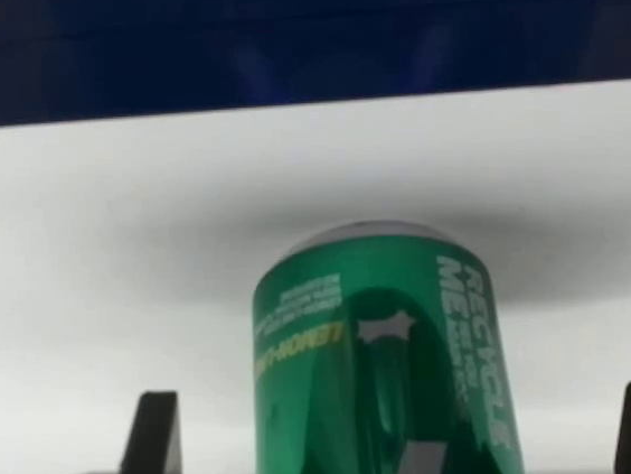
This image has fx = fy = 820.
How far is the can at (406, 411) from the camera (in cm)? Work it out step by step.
Physical size ≈ 5.3 cm
Edge pixels: (256, 417), (512, 407)
Size in the image = √((512 − 256)² + (417 − 407)²) = 256 px
Depth = focal length × physical size / size in the image = 820 × 5.3 / 256 = 17.0 cm
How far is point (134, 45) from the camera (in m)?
0.16
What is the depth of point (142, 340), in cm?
22.9
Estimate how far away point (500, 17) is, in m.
0.15
